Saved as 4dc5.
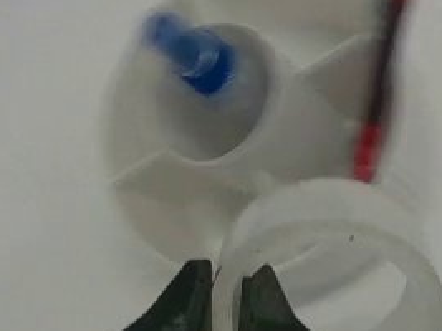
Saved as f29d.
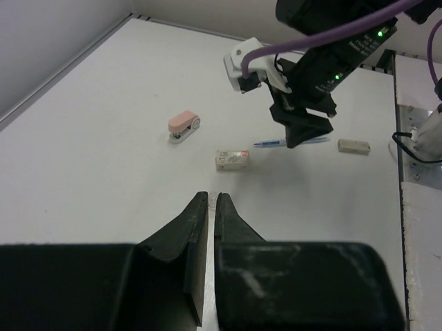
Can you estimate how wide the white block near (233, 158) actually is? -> The true width of the white block near (233, 158) is 1.3 inches.
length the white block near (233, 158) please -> Measured end to end, the white block near (233, 158) is approximately 2.2 inches.
